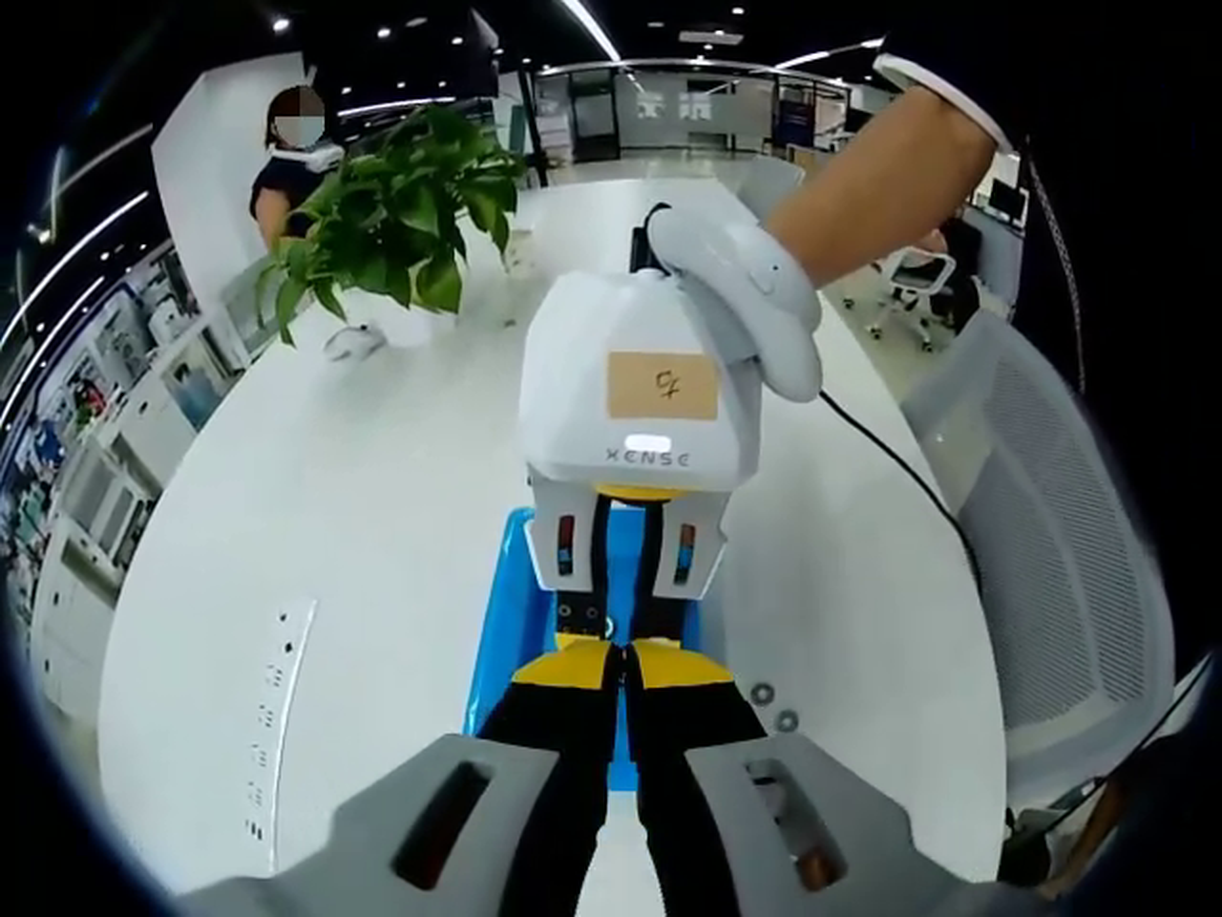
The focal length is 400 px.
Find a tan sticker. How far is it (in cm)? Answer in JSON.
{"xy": [652, 386], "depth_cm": 9.2}
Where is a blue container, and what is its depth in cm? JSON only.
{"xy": [520, 619], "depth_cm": 24.7}
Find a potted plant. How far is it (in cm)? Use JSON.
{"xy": [384, 237], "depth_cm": 34.3}
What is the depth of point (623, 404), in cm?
9.3
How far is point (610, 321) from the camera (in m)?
0.10
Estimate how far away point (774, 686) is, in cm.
21.6
